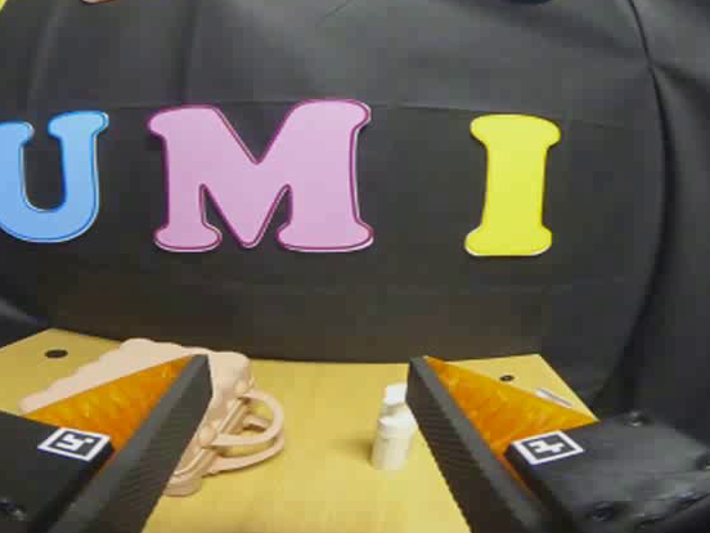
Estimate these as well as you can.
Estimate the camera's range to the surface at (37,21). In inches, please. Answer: The camera is 15.8 in from the surface at (37,21).
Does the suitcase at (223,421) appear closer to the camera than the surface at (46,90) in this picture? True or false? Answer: true
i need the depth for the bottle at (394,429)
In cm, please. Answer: I'd estimate 37.8 cm.
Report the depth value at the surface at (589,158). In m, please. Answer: Close to 0.576 m.
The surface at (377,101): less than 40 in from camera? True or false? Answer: true
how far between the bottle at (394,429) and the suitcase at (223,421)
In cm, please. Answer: Roughly 18.1 cm in a straight line.
